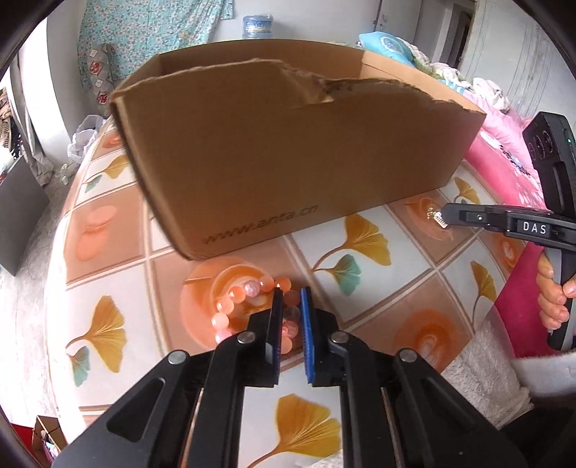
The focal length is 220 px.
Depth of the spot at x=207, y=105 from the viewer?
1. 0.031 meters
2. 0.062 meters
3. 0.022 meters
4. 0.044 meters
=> 2. 0.062 meters
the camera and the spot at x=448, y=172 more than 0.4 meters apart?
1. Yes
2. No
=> 2. No
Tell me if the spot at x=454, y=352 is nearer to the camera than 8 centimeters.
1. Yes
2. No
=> 2. No
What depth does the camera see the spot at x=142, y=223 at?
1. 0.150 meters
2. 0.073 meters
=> 1. 0.150 meters
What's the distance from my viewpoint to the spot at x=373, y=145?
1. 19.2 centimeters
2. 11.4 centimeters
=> 2. 11.4 centimeters
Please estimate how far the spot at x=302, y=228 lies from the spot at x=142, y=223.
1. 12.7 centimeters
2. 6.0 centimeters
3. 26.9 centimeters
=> 1. 12.7 centimeters
